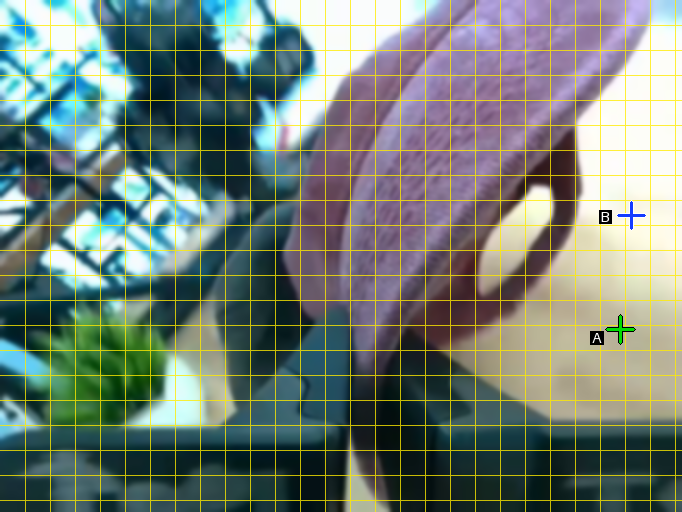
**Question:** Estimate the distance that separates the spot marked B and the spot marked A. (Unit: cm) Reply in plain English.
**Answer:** Close to 10.2 centimetres.

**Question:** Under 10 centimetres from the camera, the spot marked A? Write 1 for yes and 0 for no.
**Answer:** 0

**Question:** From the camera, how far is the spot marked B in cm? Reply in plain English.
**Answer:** It's roughly 36.6 centimetres from the lens.

